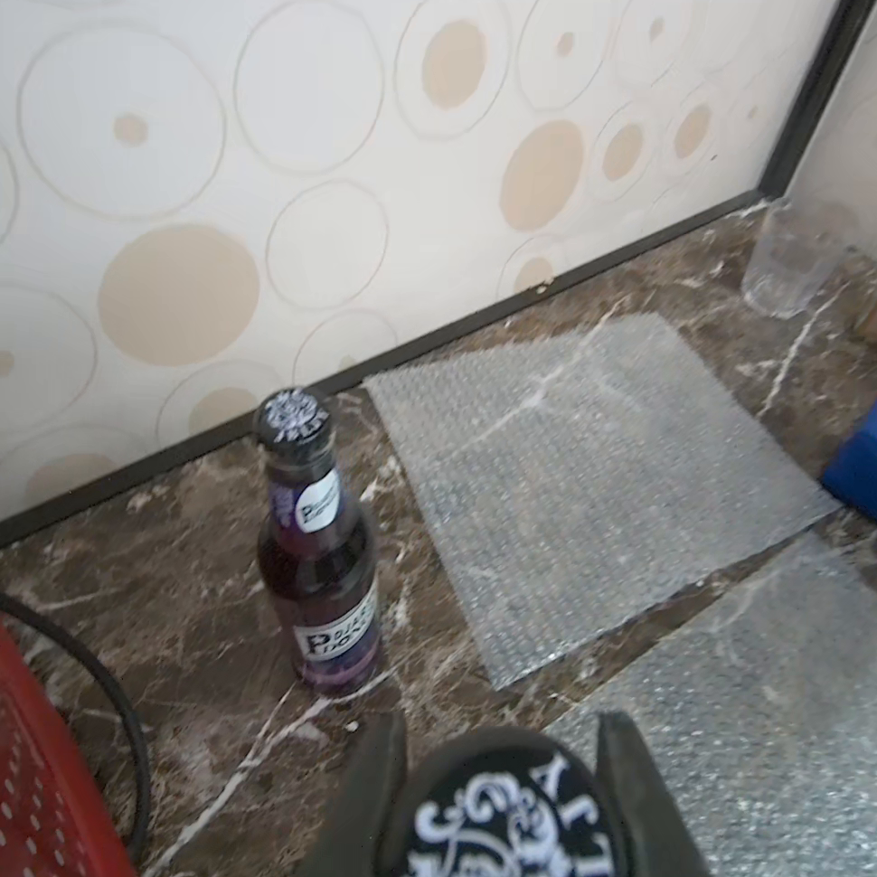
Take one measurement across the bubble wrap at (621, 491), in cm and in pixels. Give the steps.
Real size ≈ 24.3 cm
Edge pixels: (556, 337), (666, 597)
Size in pixels = √((666 − 556)² + (597 − 337)²) = 282 px
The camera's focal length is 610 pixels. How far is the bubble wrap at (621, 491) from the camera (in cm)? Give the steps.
Distance from the camera = focal length × real size / size in pixels = 610 × 24.3 / 282 = 52.6 cm
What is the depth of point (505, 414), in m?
0.511
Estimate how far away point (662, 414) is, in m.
0.531
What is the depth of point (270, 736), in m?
0.342
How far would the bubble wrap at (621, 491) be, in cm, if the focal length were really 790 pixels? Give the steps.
Distance from the camera = focal length × real size / size in pixels = 790 × 24.3 / 282 = 68.1 cm
